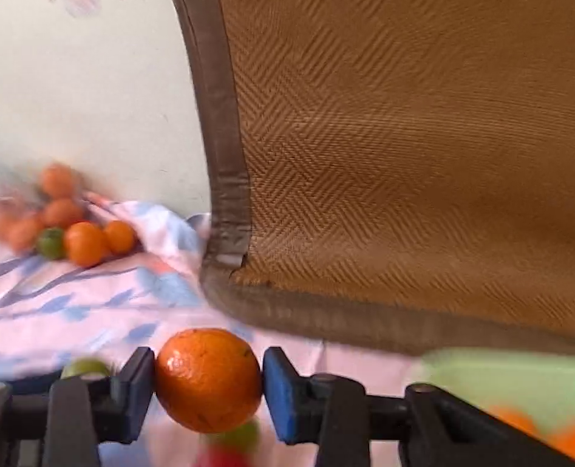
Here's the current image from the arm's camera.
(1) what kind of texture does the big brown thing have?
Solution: a woven, zigzag-like texture
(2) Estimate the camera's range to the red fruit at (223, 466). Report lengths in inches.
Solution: 7.3
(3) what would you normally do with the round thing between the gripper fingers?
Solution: it's a fruit, so you'd normally peel it and eat it or juice it.
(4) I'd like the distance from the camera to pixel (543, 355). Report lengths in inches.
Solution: 10.6
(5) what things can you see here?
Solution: there's a pile of fruit, a round orange fruit between the gripper's fingers, a brown woven-looking item, a patterned cloth and part of a light green container.
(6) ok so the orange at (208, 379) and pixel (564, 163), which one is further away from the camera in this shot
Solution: pixel (564, 163)
